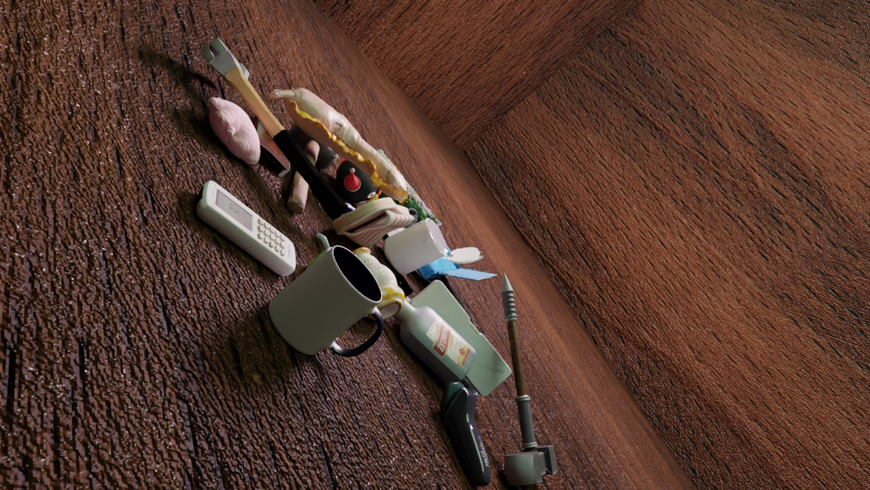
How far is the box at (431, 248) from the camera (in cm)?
113.7
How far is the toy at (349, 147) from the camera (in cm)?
106.0
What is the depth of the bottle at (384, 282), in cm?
89.6
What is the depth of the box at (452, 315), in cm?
102.9
